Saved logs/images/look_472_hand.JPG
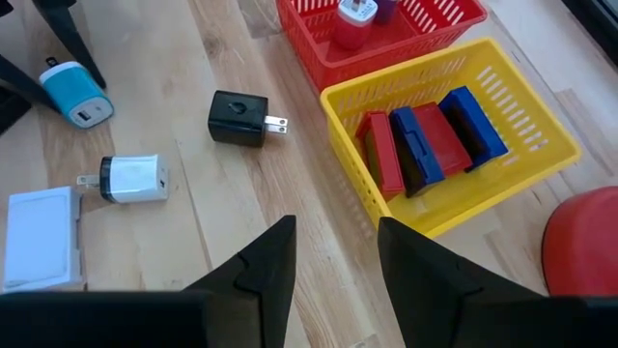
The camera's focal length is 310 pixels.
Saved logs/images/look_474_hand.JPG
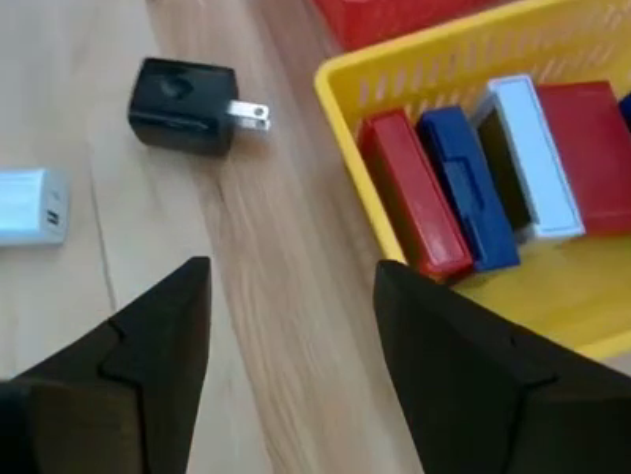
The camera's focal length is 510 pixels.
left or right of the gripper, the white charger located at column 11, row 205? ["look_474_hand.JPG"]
left

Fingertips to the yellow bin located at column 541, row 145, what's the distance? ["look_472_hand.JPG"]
~0.206 m

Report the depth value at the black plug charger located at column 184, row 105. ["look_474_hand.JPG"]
~0.202 m

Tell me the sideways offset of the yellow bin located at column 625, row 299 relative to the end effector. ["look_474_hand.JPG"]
0.133 m right

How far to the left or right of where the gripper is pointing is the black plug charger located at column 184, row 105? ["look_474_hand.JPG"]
0.036 m left

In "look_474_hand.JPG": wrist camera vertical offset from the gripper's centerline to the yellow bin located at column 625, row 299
0.050 m down

